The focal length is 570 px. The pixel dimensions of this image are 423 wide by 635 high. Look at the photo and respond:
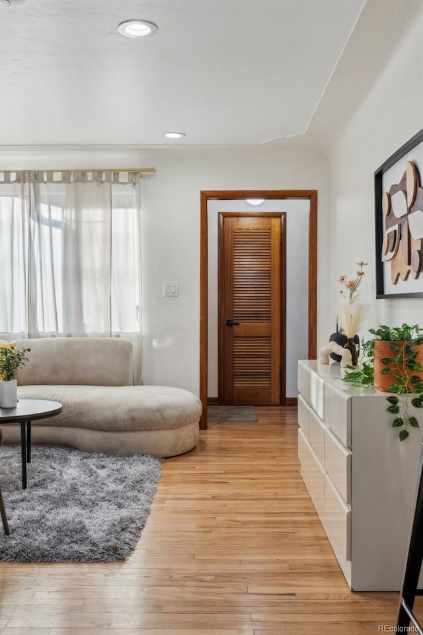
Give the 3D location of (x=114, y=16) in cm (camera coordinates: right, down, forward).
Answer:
(-45, -141, 265)

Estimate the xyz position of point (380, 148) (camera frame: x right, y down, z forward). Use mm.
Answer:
(998, -998, 3361)

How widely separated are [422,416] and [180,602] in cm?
118

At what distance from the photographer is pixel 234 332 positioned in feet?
21.3

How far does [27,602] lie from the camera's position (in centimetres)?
217

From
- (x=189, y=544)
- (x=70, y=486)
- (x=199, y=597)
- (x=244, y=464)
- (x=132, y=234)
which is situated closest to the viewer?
(x=199, y=597)

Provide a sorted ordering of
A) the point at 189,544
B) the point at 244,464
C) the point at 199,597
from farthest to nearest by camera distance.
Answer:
the point at 244,464
the point at 189,544
the point at 199,597

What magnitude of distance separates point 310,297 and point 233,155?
1467 millimetres

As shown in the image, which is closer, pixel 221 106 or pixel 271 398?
pixel 221 106

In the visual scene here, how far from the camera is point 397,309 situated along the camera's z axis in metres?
3.07

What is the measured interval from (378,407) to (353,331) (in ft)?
3.04

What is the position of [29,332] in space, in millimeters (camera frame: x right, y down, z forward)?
(-1669, 136, 5211)

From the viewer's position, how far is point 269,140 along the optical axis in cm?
476

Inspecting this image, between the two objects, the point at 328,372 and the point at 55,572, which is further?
the point at 328,372

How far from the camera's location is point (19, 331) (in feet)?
17.2

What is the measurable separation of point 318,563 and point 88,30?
8.98ft

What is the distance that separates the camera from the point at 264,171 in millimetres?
5176

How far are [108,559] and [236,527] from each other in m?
0.72

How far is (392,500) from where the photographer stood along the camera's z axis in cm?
226

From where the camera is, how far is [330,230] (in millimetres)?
5070

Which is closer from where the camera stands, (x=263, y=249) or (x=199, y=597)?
(x=199, y=597)

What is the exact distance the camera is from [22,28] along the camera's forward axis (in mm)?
2777

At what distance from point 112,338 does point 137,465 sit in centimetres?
151
